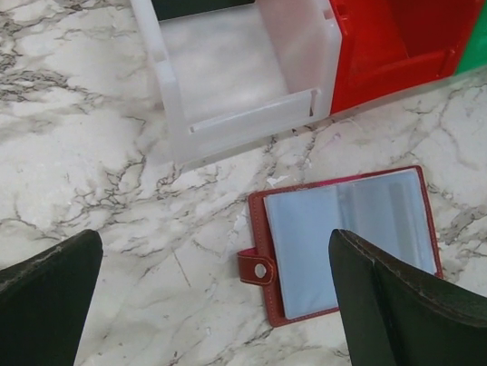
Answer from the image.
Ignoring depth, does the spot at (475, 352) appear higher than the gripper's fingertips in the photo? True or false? False
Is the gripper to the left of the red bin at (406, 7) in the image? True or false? True
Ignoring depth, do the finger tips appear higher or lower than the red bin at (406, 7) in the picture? Lower
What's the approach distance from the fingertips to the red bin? 249 millimetres
